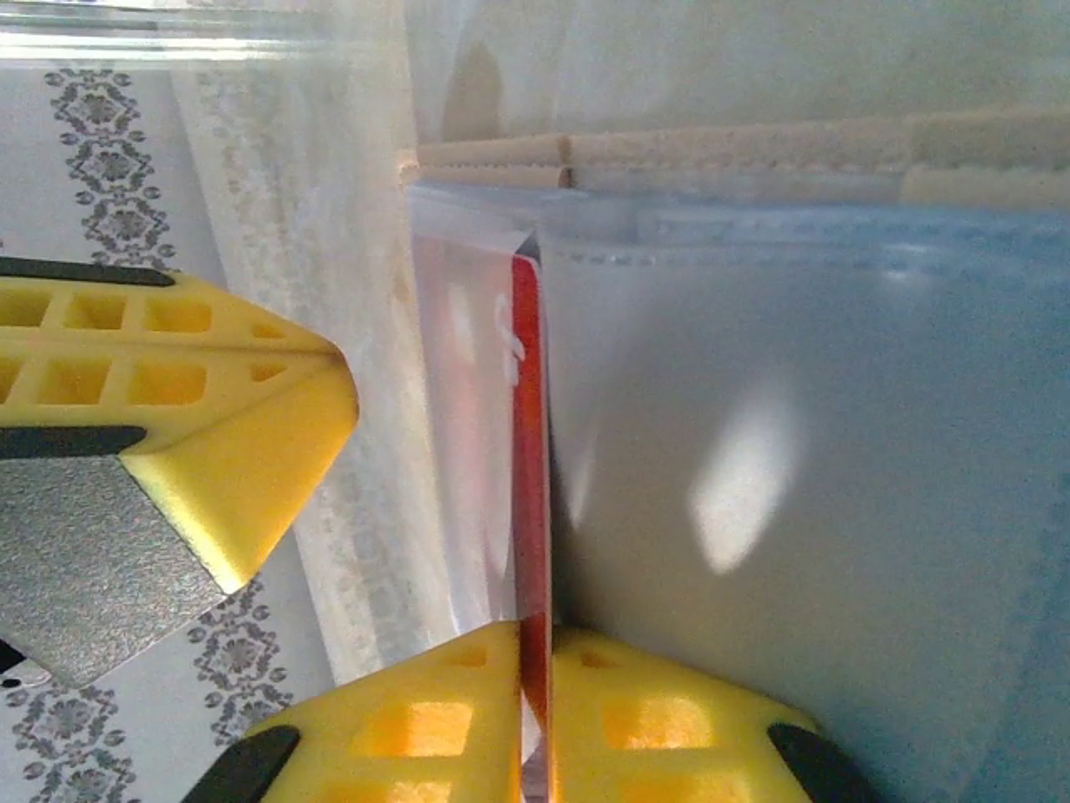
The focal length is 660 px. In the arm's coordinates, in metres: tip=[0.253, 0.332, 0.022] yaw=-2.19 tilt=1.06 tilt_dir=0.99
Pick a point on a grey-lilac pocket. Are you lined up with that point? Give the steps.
Grey-lilac pocket: at (786, 504)
Going straight down, the gripper lands at: (624, 618)
Gap right in the image: about 0.025 m
Gap up in the image: about 0.036 m
Image right, in the arm's axes = (cos(yaw), sin(yaw)) = (cos(-2.19), sin(-2.19)) = (-0.580, -0.814)
Image up, in the arm's axes = (-sin(yaw), cos(yaw)) = (0.814, -0.580)
Move = gap right * image right + gap up * image up = 0.025 * (-0.580, -0.814) + 0.036 * (0.814, -0.580) = (0.015, -0.041) m
Target = tip + move = (0.253, 0.332) + (0.015, -0.041) = (0.268, 0.291) m
Distance to move = sqrt(0.015^2 + (-0.041)^2) = 0.044 m
Lined up (within 0.02 m)? 0.044 >= 0.02, so no
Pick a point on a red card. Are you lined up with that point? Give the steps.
Red card: at (530, 470)
Going straight down, the gripper lands at: (624, 618)
Gap right in the image: about -0.011 m
Gap up in the image: about 0.023 m
Image right, in the arm's axes = (cos(yaw), sin(yaw)) = (cos(-2.19), sin(-2.19)) = (-0.580, -0.814)
Image up, in the arm's axes = (-sin(yaw), cos(yaw)) = (0.814, -0.580)
Move = gap right * image right + gap up * image up = -0.011 * (-0.580, -0.814) + 0.023 * (0.814, -0.580) = (0.025, -0.004) m
Target = tip + move = (0.253, 0.332) + (0.025, -0.004) = (0.278, 0.328) m
Distance to move = sqrt(0.025^2 + (-0.004)^2) = 0.025 m
Lined up (within 0.02 m)? 0.025 >= 0.02, so no
